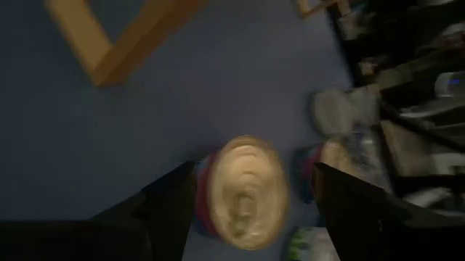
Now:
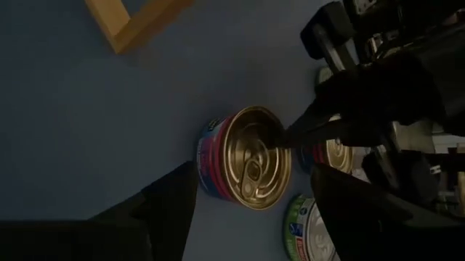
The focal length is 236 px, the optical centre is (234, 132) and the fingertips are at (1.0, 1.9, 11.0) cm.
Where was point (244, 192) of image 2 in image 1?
[236, 230]
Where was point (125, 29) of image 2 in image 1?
[105, 60]
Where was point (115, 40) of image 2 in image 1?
[95, 73]
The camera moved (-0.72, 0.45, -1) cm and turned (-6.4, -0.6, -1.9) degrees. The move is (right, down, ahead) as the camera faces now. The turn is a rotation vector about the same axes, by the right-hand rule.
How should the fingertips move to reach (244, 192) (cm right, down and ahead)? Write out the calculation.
Match in image 1: (236, 230)
Lens distortion: small
Corrected for the turn = (236, 230) rotated by (6.4, 0.6, 1.9) degrees = (236, 200)
Parallax in x = 236 − 244 = -8 px, too small to triangulate
Estimated depth ≈ 19.1 cm
Right of the camera = (x − centre x) × depth ÷ focal length = (244 − 234) × 19.1 ÷ 236 = 0.8 cm
Down from the camera = (y − centre y) × depth ÷ focal length = (192 − 132) × 19.1 ÷ 236 = 4.9 cm
Offset = (right, down, depth) − fingertips = (0.8, 4.9, 19.1) − (1.0, 1.9, 11.0) = (-0.2, 3.0, 8.1) cm
Between the fingers? no
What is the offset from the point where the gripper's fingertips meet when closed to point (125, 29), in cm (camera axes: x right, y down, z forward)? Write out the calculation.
Match in image 1: (105, 60)
Lens distortion: small
Corrected for the turn = (105, 60) rotated by (6.4, 0.6, 1.9) degrees = (106, 26)
Parallax in x = 106 − 125 = -19 px
Pixels from centre = 106 − 234 = -128 px
Depth = (focal length × move right − pixels from centre × move ahead) ÷ parallax = (236 × (-0.72) − (-128) × (-1)) ÷ (-19) = (-169.92 − 128) ÷ (-19) = -297.92 ÷ (-19) = 15.7 cm
Right of the camera ≈ -7.3 cm
Down from the camera ≈ -7.0 cm
Offset = (right, down, depth) − fingertips = (-7.3, -7.0, 15.7) − (1.0, 1.9, 11.0) = (-8.3, -8.9, 4.7) cm
Between the fingers? no
